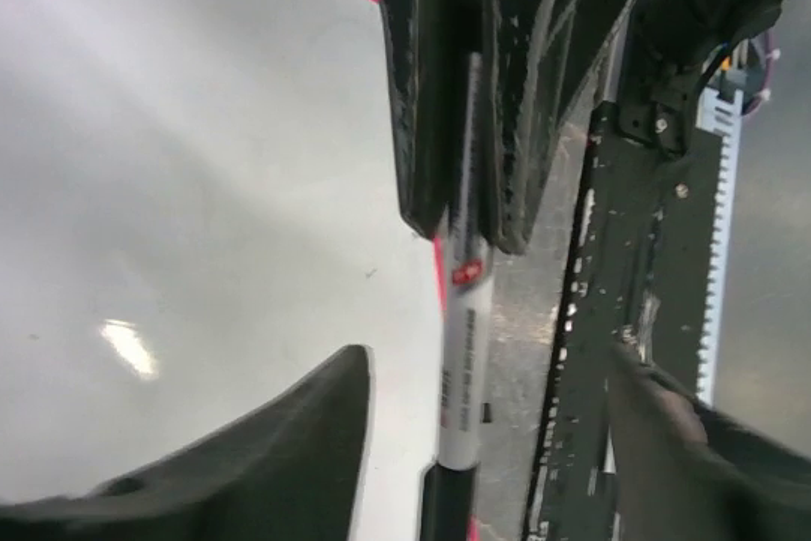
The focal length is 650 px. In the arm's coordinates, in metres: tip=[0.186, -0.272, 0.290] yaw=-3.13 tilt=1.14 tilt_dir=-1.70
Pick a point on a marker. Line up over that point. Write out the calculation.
Marker: at (466, 251)
Spot straight below the gripper: (484, 357)
Offset right in the picture ≈ -0.012 m
Offset up in the picture ≈ 0.017 m
Picture right, in the arm's axes = (cos(yaw), sin(yaw)) = (cos(-3.13), sin(-3.13)) = (-1.000, -0.012)
Picture up, in the arm's axes = (-sin(yaw), cos(yaw)) = (0.012, -1.000)
Move = offset right × picture right + offset up × picture up = -0.012 × (-1.000, -0.012) + 0.017 × (0.012, -1.000) = (0.012, -0.017) m
New position = tip + move = (0.186, -0.272) + (0.012, -0.017) = (0.198, -0.289) m
Length of the move = √(0.012² + (-0.017)²) = 0.021 m
Lined up already (within 0.02 m)? 0.021 ≥ 0.02, so no
